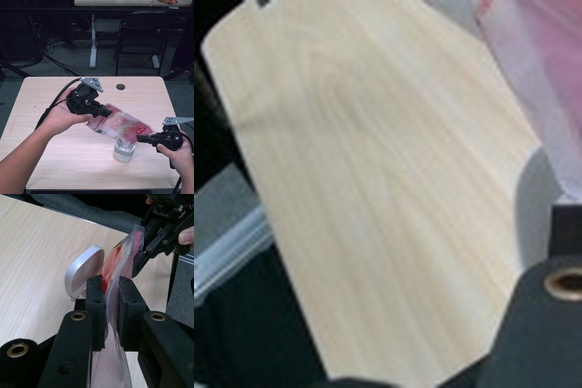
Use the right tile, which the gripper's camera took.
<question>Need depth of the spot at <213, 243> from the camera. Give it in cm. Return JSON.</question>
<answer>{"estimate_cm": 159.1}</answer>
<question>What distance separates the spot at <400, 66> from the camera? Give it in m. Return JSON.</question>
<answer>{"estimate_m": 0.450}</answer>
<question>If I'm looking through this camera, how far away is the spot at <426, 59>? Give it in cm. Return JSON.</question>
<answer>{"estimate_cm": 43.6}</answer>
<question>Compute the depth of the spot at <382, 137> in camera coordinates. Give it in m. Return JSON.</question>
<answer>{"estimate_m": 0.417}</answer>
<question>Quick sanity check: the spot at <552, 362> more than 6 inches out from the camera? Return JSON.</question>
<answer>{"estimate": false}</answer>
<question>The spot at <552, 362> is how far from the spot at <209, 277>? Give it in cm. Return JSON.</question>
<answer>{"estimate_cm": 151.3}</answer>
